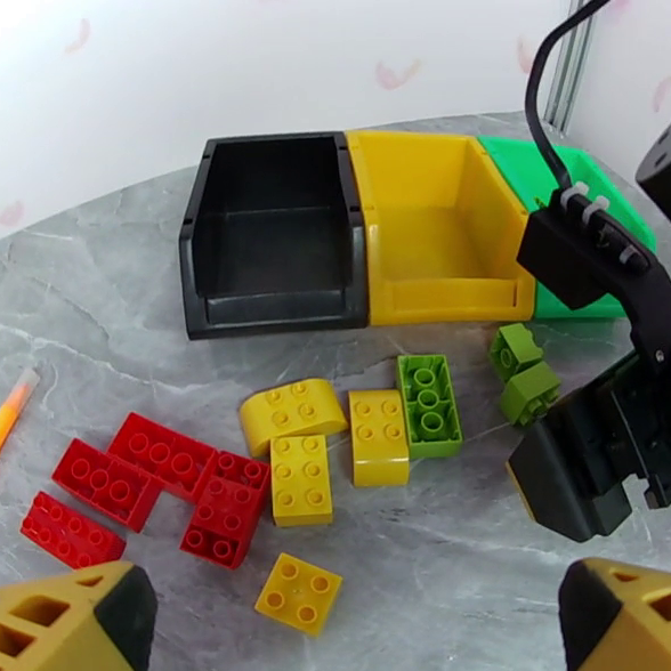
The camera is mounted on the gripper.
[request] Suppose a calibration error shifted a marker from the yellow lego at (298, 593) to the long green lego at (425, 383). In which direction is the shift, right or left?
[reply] Right.
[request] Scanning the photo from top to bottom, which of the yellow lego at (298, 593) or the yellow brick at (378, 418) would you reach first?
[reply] The yellow brick.
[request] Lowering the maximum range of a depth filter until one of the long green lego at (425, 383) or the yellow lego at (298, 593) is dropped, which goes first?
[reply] The long green lego.
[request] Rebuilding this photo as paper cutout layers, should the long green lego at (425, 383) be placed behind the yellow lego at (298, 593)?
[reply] Yes.
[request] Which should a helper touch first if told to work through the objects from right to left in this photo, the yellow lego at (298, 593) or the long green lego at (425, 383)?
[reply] The long green lego.
